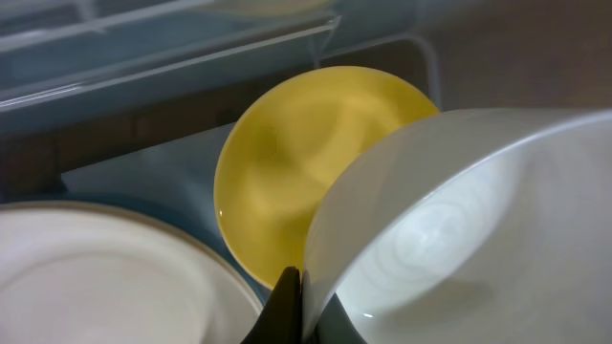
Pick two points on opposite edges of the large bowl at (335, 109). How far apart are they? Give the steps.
Physical span ~ 11.5 cm
Edges: (226, 244), (377, 70)
Span in pixels = sqrt((377 - 226)**2 + (244 - 70)**2) = 230 px
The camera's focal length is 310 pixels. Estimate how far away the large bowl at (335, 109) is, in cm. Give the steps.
Distance from the camera = focal length * physical span / span in pixels = 310 * 11.5 / 230 = 15.5 cm
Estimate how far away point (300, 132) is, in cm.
17.2
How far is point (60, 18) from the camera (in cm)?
16.5
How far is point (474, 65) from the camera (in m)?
0.20
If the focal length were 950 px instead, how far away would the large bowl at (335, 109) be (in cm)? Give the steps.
Distance from the camera = focal length * physical span / span in pixels = 950 * 11.5 / 230 = 47.5 cm
